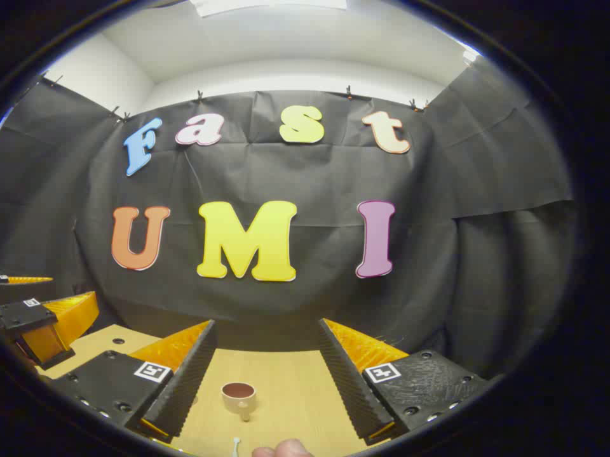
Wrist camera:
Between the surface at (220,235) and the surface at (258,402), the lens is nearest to the surface at (258,402).
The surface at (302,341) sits 23.8 in from the camera.
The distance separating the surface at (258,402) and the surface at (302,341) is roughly 11.9 in.
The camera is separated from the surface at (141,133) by 26.7 in.
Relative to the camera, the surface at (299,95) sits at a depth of 31.9 in.
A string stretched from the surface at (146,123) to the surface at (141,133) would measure 3.0 in.
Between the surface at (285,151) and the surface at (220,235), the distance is 16.5 in.
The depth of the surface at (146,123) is 27.2 in.
